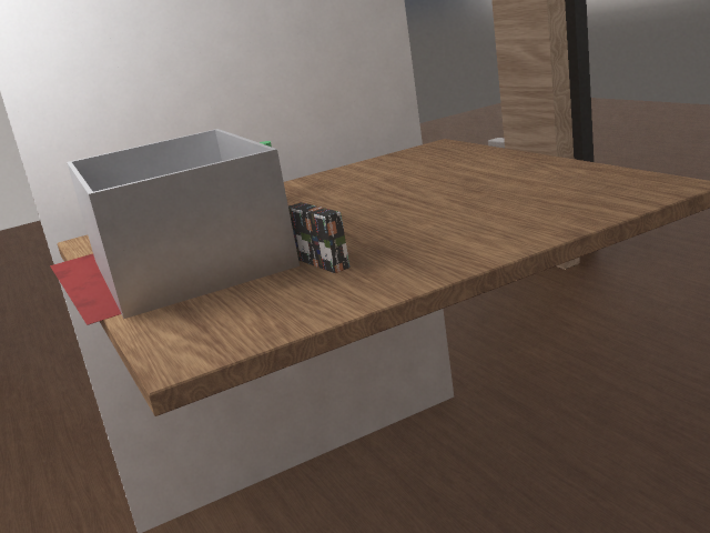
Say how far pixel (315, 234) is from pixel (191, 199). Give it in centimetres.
18.2 cm
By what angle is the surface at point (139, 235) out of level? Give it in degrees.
90°
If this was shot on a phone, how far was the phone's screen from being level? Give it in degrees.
70°
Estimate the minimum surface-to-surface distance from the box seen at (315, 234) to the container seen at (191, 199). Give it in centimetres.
0.7 cm
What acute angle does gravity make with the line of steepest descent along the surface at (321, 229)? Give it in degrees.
1°
